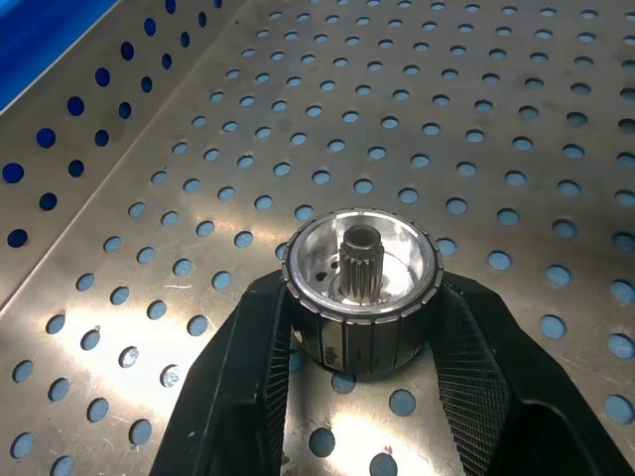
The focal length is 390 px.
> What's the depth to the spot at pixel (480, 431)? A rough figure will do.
3 in, roughly.
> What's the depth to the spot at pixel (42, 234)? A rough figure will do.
5 in, roughly.
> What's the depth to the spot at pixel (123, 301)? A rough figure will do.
5 in, roughly.
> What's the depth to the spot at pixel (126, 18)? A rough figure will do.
6 in, roughly.
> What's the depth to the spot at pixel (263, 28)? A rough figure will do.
8 in, roughly.
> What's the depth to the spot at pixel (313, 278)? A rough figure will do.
4 in, roughly.
